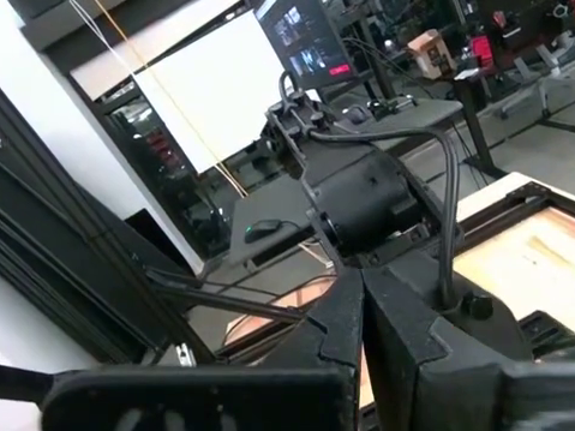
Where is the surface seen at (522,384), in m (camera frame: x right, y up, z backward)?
(0.021, -0.015, -0.033)

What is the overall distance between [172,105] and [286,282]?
168.4cm

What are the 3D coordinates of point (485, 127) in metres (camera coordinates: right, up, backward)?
(1.794, 0.794, -3.359)

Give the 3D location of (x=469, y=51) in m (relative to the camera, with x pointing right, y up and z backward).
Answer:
(1.104, 0.996, -2.249)

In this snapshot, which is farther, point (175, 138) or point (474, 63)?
point (175, 138)

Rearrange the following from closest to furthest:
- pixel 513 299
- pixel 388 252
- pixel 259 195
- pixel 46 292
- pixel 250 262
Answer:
pixel 388 252
pixel 513 299
pixel 250 262
pixel 259 195
pixel 46 292

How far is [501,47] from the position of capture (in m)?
2.006

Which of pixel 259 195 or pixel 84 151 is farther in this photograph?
pixel 84 151

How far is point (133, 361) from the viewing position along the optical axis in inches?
117.67

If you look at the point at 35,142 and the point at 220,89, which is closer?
the point at 35,142

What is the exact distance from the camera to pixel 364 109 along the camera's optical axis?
55.44 inches

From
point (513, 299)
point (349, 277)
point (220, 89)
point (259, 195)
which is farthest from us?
point (220, 89)

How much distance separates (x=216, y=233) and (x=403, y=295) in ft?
12.488

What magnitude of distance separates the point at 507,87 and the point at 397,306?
13.391 feet

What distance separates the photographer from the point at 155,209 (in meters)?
3.673

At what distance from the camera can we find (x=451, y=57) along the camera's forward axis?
8.009 feet

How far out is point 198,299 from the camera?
2.389 feet

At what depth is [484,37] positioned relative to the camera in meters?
2.116

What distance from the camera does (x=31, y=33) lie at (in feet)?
10.650

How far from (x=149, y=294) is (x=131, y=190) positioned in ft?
10.265

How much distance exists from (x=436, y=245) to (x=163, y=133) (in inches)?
132.72

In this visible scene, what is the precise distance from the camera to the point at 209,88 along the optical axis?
312.6 centimetres

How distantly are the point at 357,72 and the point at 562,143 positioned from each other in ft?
7.298
